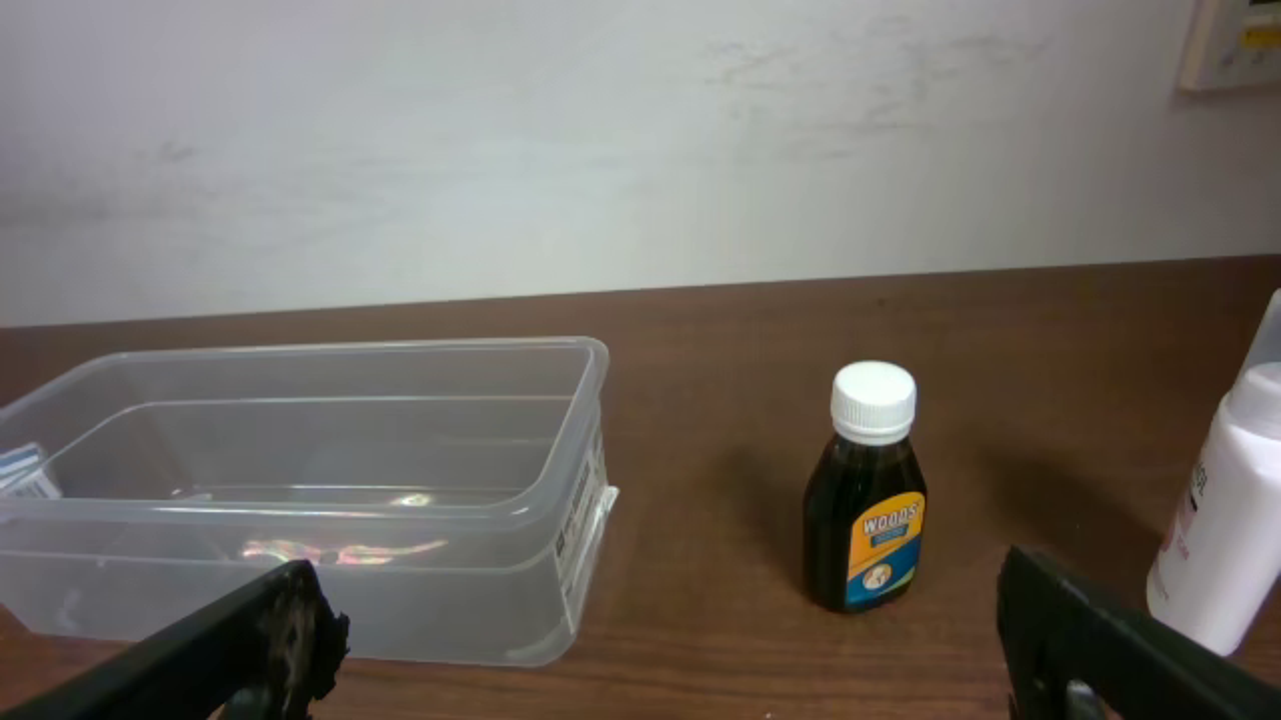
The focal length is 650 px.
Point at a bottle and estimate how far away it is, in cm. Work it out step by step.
Location: (865, 493)
Edge pixels: (807, 487), (925, 487)
Apparent size = 925 - 807 = 118 px
True size: about 4.6 cm
Distance = focal length * true size / apparent size = 650 * 4.6 / 118 = 25.3 cm
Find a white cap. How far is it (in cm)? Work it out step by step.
Location: (873, 389)
Edge pixels: (831, 404), (913, 404)
Apparent size = 913 - 831 = 82 px
True size: about 2.9 cm
Distance = focal length * true size / apparent size = 650 * 2.9 / 82 = 23.0 cm
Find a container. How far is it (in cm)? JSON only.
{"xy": [393, 461], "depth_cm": 39.0}
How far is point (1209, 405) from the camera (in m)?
0.385
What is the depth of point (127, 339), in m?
0.686
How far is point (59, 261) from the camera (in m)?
0.702
